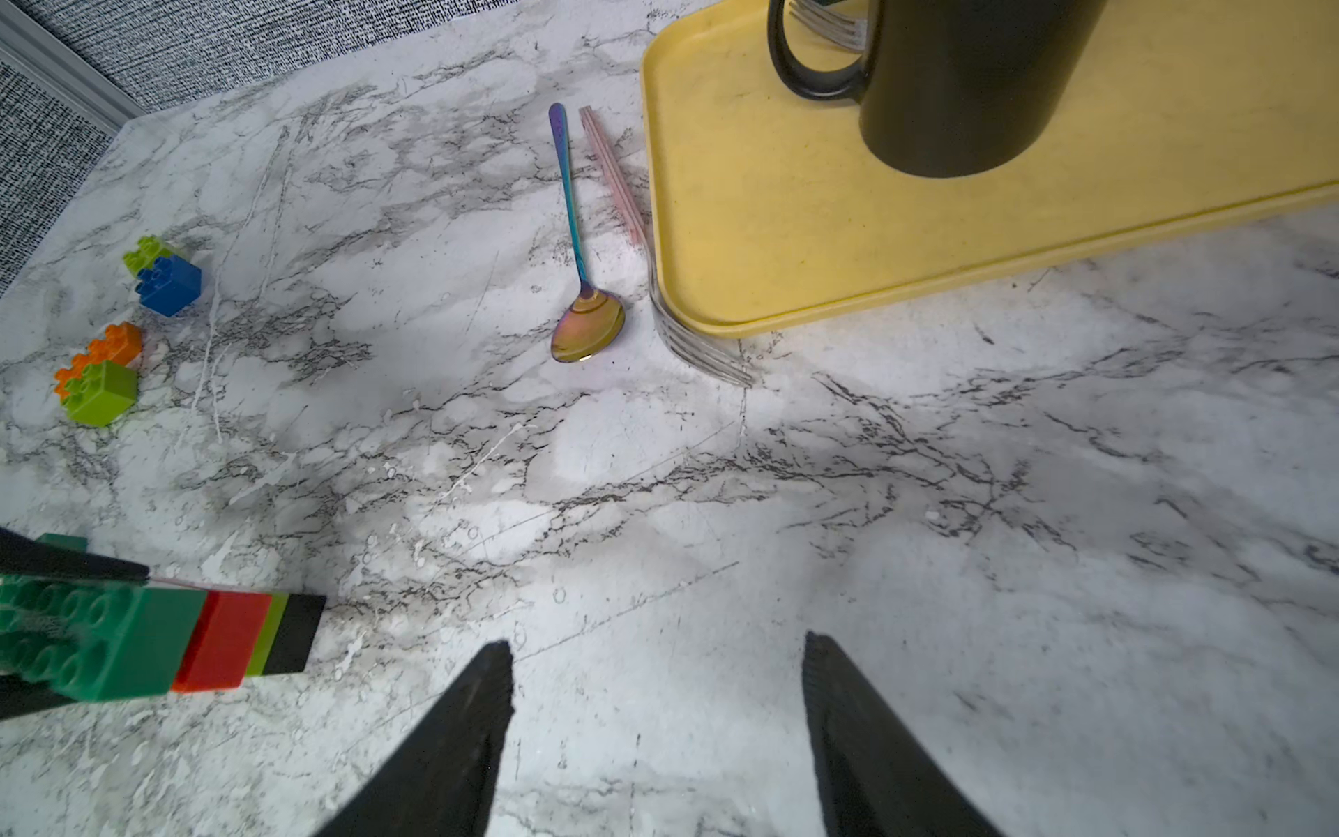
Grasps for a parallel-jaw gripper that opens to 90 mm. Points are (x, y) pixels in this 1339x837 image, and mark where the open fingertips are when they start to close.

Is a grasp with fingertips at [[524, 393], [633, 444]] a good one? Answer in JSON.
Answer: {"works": false, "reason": "misses"}

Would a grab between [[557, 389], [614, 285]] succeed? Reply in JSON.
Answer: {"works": true}

